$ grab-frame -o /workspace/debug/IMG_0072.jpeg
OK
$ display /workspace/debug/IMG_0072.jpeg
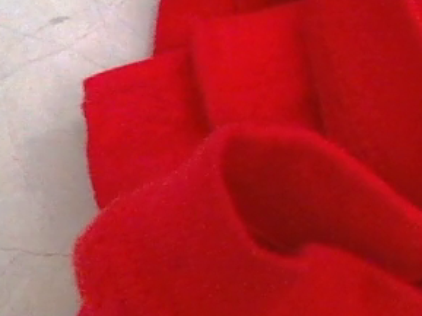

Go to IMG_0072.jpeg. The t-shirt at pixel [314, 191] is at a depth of 9.5 cm.
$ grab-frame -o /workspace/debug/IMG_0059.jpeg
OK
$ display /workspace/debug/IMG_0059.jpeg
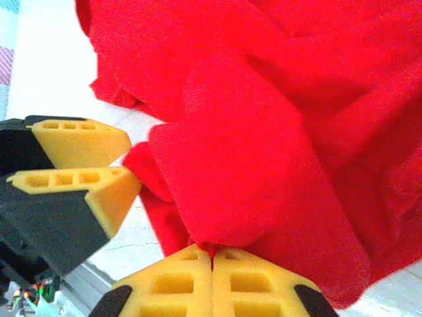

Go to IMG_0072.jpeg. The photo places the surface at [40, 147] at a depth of 12.4 cm.
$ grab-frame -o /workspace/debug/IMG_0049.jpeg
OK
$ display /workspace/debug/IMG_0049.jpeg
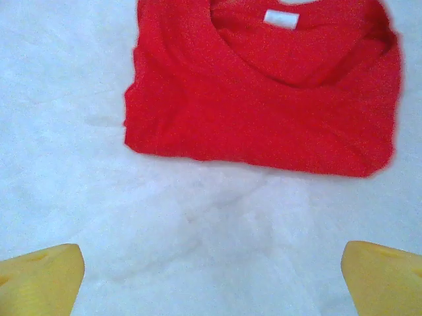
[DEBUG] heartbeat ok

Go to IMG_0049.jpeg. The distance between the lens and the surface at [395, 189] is 23.2 cm.
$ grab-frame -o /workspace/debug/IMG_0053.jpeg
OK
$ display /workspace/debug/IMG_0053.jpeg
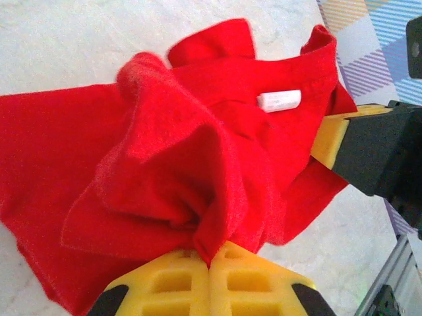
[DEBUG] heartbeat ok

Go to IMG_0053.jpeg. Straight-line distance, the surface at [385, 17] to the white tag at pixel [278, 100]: 64.4 cm.
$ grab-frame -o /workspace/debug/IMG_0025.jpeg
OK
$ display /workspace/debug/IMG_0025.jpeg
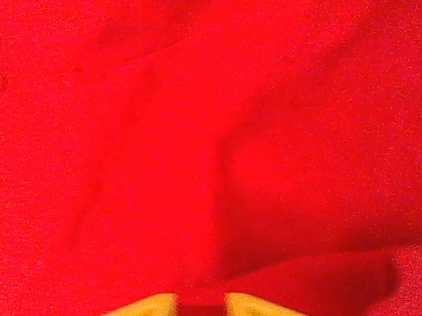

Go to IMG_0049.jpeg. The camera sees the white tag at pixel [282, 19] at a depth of 23.9 cm.
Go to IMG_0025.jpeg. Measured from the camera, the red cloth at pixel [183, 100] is 14.8 cm away.
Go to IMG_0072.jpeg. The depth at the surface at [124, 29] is 12.8 cm.
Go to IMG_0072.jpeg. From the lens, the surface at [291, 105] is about 10.3 cm away.
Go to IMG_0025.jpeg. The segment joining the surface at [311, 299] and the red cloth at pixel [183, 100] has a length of 9.7 cm.
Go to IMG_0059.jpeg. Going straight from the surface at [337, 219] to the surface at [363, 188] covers 3.8 cm.
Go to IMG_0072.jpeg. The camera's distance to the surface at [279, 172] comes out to 9.6 cm.
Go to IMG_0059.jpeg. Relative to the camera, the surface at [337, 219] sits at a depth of 11.7 cm.
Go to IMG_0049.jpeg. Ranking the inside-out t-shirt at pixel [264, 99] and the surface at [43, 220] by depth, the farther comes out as the surface at [43, 220].
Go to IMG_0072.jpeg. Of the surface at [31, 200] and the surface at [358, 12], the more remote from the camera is the surface at [31, 200].
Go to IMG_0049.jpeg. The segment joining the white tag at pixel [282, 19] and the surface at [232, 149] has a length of 13.2 cm.
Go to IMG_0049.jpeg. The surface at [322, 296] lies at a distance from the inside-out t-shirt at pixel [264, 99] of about 17.7 cm.
